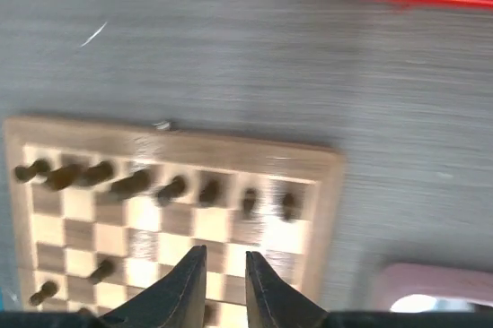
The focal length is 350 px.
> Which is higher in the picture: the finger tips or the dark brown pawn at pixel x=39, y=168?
the dark brown pawn at pixel x=39, y=168
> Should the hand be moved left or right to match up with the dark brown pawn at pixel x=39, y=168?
left
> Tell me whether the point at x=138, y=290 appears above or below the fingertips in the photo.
below
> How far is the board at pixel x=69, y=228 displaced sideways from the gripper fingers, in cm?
left: 14.5
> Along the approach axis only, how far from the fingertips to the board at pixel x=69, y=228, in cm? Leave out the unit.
11.2
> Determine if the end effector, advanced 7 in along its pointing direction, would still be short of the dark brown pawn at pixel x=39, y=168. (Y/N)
N
